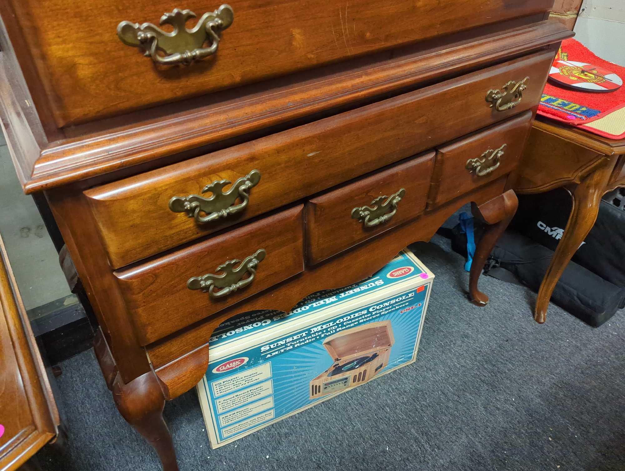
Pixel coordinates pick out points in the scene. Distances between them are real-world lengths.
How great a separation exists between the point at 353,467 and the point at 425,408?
225 millimetres

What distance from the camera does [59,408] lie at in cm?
100

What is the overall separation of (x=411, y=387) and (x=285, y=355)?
38cm

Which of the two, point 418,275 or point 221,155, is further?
point 418,275

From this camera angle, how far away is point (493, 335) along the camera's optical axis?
1.26 metres

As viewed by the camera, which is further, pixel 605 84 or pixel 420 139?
pixel 605 84

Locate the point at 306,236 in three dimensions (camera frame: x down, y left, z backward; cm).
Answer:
(0, 1, -73)

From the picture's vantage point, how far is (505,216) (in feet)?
3.56

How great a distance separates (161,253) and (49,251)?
2.84ft

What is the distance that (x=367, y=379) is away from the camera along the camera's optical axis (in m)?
1.14

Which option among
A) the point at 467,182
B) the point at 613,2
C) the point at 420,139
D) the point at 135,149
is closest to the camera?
the point at 135,149

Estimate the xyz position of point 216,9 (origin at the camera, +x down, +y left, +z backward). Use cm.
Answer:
(-24, 10, -49)

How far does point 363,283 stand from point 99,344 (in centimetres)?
52

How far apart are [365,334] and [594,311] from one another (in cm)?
69

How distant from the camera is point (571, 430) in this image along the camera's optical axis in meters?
1.04

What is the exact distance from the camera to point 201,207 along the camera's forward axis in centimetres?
57

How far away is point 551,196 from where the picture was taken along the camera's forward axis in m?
1.36

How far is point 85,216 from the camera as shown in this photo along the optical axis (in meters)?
0.52

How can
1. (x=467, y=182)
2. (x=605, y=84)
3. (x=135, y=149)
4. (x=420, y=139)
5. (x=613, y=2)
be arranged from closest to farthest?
(x=135, y=149) → (x=420, y=139) → (x=467, y=182) → (x=605, y=84) → (x=613, y=2)

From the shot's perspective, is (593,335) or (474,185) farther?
(593,335)

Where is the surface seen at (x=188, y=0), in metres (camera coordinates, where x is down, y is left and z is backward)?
(-0.24, 0.13, -0.47)

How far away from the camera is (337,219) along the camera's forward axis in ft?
2.41

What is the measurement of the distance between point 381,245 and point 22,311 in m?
0.59
